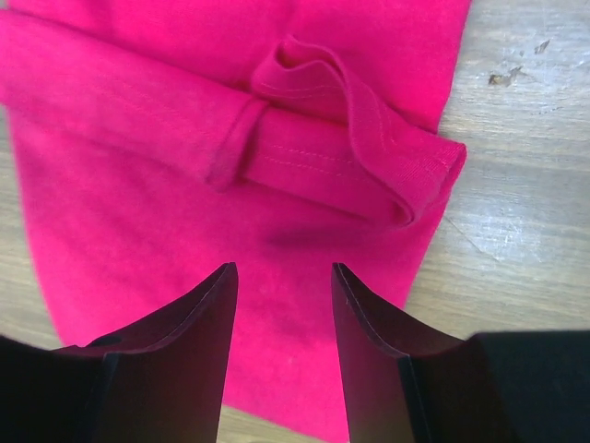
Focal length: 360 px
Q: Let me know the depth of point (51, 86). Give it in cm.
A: The camera is 15.2cm from point (51, 86).
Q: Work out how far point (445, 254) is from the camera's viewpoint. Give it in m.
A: It's about 0.168m away.
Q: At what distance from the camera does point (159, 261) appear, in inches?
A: About 7.5in.
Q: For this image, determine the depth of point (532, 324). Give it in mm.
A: 168mm or so.
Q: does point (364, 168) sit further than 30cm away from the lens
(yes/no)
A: No
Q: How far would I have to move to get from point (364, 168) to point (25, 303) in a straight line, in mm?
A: approx 289mm
